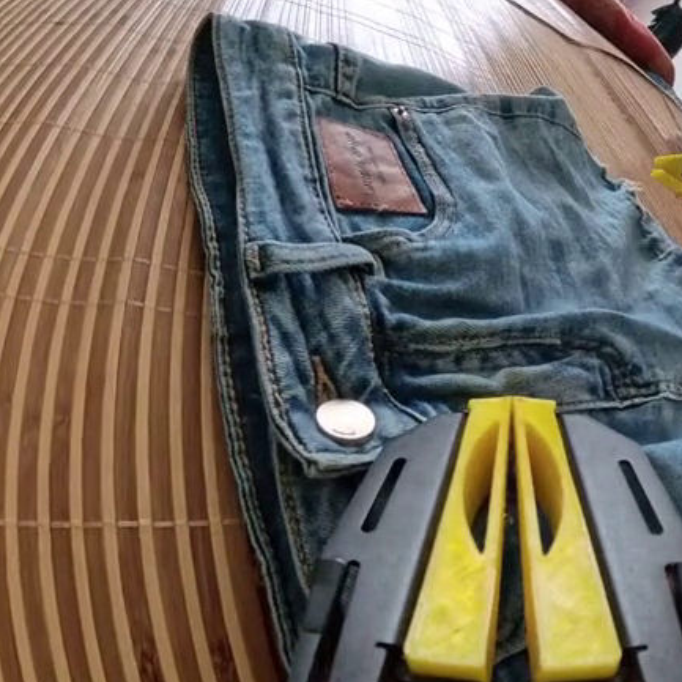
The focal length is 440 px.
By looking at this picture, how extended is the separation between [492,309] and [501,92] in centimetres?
40.5

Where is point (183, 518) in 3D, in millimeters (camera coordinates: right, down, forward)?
(-65, 64, 164)

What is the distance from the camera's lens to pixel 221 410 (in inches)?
7.62

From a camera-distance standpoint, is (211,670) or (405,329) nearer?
(211,670)

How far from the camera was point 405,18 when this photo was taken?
531mm

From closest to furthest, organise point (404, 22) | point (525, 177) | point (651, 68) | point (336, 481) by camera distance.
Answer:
point (336, 481) < point (525, 177) < point (404, 22) < point (651, 68)

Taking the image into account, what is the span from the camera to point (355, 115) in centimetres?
32.3

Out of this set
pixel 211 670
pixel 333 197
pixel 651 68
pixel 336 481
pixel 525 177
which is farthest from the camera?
pixel 651 68

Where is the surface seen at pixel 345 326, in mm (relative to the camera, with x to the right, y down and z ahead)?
(2, -7, 220)

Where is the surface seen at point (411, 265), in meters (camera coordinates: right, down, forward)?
(0.039, -0.044, 0.256)

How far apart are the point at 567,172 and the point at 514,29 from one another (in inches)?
23.32

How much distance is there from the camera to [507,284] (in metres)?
0.27

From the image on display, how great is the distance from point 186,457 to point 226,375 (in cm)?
3.9

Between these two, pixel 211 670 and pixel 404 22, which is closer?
pixel 211 670

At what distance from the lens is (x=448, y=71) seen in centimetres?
47.8

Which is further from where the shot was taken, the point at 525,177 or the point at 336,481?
the point at 525,177

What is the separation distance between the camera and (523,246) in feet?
0.99

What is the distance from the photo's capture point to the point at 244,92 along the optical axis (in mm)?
271

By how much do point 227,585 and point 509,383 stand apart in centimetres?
17.5

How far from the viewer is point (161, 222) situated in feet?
0.77

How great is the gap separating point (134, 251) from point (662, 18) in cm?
386.3

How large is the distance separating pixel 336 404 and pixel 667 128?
3.816 feet

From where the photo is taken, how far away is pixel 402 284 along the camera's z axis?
0.804 ft
